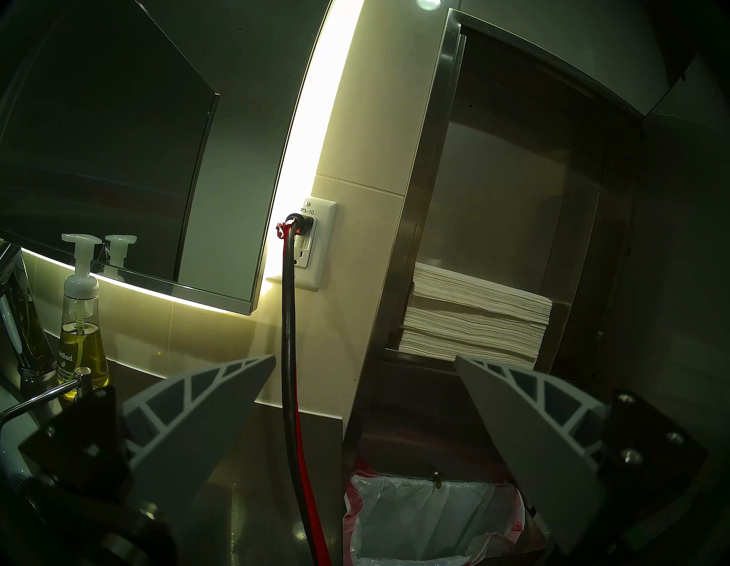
**If I drew a straight line from the point at [98, 225] to the point at [566, 45], how long would it be? Report lengths in centimetres. Digits only.**
76.4

**From this vantage point, how far off is the point at [98, 225]? Report lengths in centimetres. Digits only.**
29.5

**How far is the point at [566, 304] from where the picture was taken? Report lengths in centimetres. Digits only.**
41.0

**Under 20cm from the camera, the point at [346, 252]?**
no

